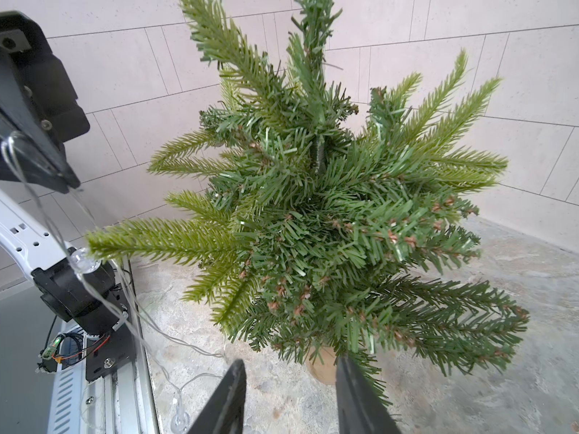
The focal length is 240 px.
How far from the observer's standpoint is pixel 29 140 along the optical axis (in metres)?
0.149

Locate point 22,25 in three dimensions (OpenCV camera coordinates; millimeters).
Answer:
(-170, -114, 164)

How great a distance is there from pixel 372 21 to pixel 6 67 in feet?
2.350

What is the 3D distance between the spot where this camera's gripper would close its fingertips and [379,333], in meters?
0.063

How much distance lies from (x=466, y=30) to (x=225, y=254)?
620 millimetres

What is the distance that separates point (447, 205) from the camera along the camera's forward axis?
0.516ft

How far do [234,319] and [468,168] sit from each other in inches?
7.94

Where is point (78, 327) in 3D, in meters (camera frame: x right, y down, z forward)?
(-0.397, 0.194, 0.451)

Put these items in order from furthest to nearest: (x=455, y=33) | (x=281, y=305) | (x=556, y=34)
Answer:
(x=455, y=33), (x=556, y=34), (x=281, y=305)

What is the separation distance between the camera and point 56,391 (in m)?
0.369

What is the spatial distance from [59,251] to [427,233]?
49.6cm

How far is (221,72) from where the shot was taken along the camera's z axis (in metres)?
0.155

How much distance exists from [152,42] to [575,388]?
3.111ft

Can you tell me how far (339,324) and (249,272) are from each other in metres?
0.065

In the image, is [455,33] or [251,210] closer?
[251,210]

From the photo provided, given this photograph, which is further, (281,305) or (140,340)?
(140,340)

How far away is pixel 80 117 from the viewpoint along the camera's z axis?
0.643 ft

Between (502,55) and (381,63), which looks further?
(381,63)

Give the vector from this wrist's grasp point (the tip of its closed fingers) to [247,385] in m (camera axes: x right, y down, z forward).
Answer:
(-0.062, 0.171, 0.248)

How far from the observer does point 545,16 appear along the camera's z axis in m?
0.400

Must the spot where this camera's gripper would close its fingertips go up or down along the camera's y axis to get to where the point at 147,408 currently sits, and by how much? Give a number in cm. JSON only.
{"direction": "down", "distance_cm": 19.7}

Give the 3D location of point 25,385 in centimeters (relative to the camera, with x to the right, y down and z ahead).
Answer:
(-42.8, 25.6, 38.4)

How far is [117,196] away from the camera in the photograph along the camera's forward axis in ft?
2.250

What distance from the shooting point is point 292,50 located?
163 millimetres

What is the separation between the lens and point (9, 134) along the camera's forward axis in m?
0.140

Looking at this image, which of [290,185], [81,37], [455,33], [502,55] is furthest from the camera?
[81,37]

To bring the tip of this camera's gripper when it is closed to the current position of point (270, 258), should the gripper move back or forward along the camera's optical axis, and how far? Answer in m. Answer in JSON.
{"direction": "forward", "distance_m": 0.048}
